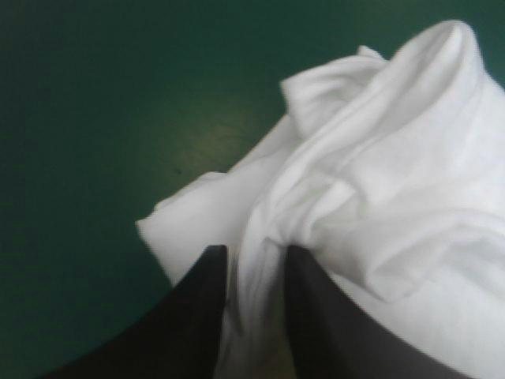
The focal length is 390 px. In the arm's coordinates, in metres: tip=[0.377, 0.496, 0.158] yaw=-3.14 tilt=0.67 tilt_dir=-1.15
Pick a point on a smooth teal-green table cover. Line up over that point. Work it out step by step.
Smooth teal-green table cover: at (132, 98)
Going straight down, the gripper lands at: (256, 273)
Error right in the image ≈ -0.065 m
Error up in the image ≈ 0.074 m
Image right, in the arm's axes = (cos(yaw), sin(yaw)) = (cos(-3.14), sin(-3.14)) = (-1.000, -0.002)
Image up, in the arm's axes = (-sin(yaw), cos(yaw)) = (0.002, -1.000)
Move = error right × image right + error up × image up = -0.065 × (-1.000, -0.002) + 0.074 × (0.002, -1.000) = (0.065, -0.074) m
Goal = tip + move = (0.377, 0.496) + (0.065, -0.074) = (0.442, 0.422) m
Distance to move = √(0.065² + (-0.074)²) = 0.098 m
Lined up before moving (within 0.02 m)? 0.098 ≥ 0.02, so no
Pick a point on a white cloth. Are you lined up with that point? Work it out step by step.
White cloth: at (379, 171)
Going straight down, the gripper lands at: (256, 273)
Error right in the image ≈ 0.038 m
Error up in the image ≈ 0.029 m
Image right, in the arm's axes = (cos(yaw), sin(yaw)) = (cos(-3.14), sin(-3.14)) = (-1.000, -0.002)
Image up, in the arm's axes = (-sin(yaw), cos(yaw)) = (0.002, -1.000)
Move = error right × image right + error up × image up = 0.038 × (-1.000, -0.002) + 0.029 × (0.002, -1.000) = (-0.038, -0.029) m
Goal = tip + move = (0.377, 0.496) + (-0.038, -0.029) = (0.339, 0.467) m
Distance to move = √((-0.038)² + (-0.029)²) = 0.048 m
Lined up (within 0.02 m)? 0.048 ≥ 0.02, so no
